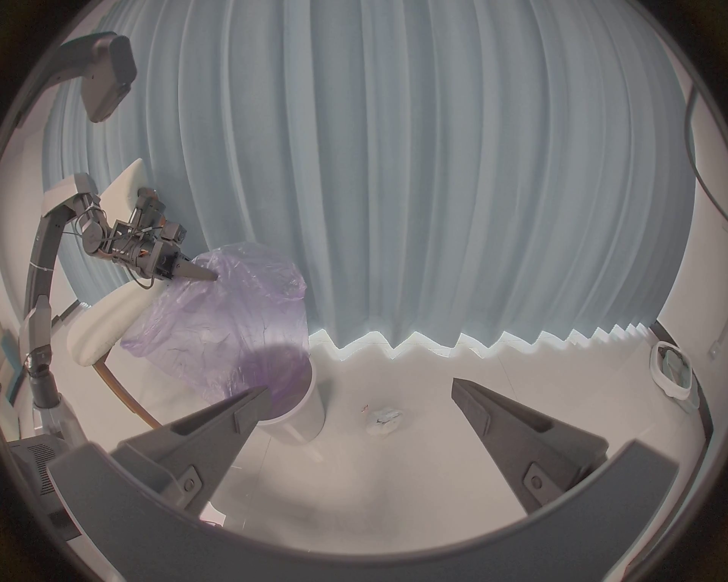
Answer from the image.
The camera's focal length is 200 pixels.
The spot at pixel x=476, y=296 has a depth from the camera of 24.2 inches.
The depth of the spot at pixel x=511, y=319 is 26.0 inches.
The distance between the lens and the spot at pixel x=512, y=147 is 13.4 inches.
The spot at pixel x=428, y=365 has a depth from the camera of 26.5 inches.
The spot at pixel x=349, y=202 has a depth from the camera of 20.4 inches.
